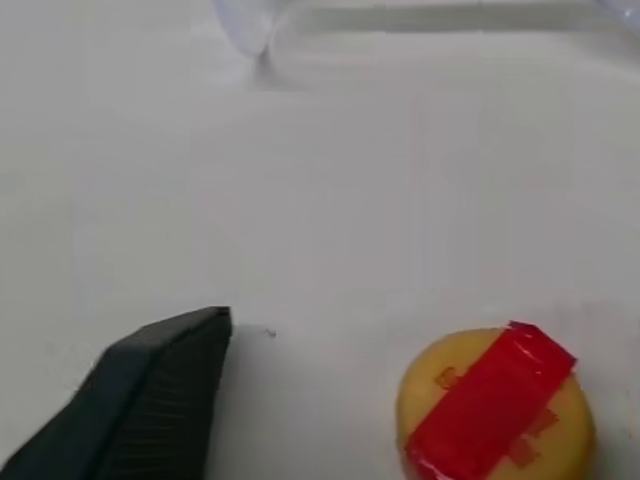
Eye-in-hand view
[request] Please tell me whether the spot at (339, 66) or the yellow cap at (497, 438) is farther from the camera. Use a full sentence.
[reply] Of the pair the spot at (339, 66) and the yellow cap at (497, 438), the one farther out is the spot at (339, 66).
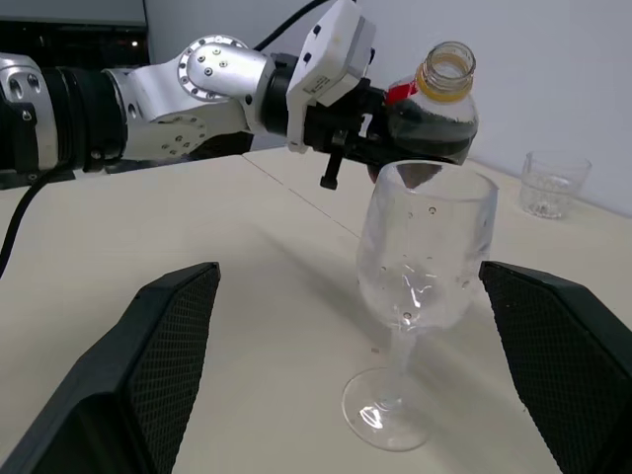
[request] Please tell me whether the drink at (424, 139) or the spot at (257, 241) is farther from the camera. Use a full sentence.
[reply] Of the pair the drink at (424, 139) and the spot at (257, 241), the one farther out is the spot at (257, 241).
